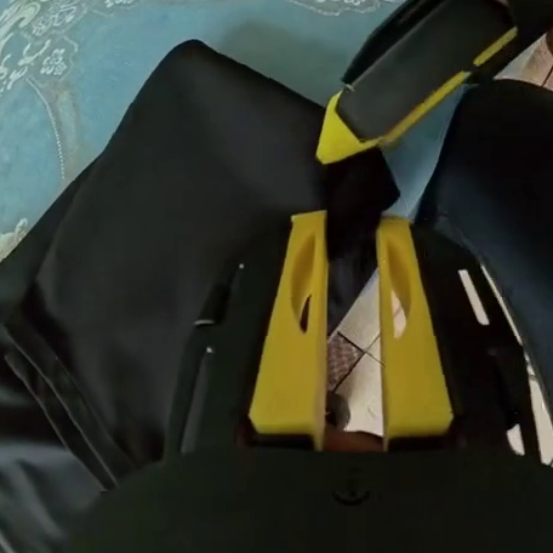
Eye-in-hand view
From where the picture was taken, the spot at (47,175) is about 42.2 cm away.
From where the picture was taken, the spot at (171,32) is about 41.0 cm away.
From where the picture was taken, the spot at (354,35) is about 37.0 cm away.
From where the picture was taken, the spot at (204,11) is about 40.6 cm away.
